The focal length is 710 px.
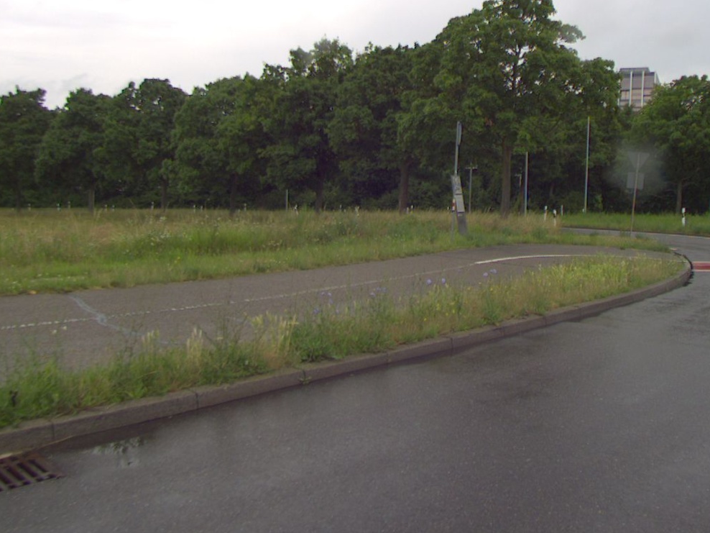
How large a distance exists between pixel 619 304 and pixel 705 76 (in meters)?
61.4

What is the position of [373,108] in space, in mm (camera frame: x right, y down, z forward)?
(1110, -9272, 43155)

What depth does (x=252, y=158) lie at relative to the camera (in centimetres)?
5070

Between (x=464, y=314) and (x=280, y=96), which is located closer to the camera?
(x=464, y=314)

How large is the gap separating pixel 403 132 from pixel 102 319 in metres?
26.0

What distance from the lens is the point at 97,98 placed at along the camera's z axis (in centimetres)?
7453

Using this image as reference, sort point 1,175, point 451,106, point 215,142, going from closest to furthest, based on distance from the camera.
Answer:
point 451,106
point 215,142
point 1,175

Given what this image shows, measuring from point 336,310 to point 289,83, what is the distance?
142ft

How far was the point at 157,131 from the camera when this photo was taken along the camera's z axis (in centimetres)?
6589

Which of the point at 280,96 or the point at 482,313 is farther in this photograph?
the point at 280,96

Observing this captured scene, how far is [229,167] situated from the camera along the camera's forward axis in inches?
2032

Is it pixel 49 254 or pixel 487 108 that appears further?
pixel 487 108

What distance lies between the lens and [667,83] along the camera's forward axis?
7358 centimetres

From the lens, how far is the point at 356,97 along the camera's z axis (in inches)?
1711

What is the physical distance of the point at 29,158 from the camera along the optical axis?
78136 mm

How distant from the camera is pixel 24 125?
3079 inches

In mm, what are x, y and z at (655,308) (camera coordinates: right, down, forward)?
(4162, 558, 9905)

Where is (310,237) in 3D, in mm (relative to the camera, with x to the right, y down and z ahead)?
(-1078, -703, 17425)

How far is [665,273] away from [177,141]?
165 feet

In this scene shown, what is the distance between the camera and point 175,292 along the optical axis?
349 inches

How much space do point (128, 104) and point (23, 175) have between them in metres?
17.7

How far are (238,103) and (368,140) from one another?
13688 millimetres

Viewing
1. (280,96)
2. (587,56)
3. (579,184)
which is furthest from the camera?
(579,184)
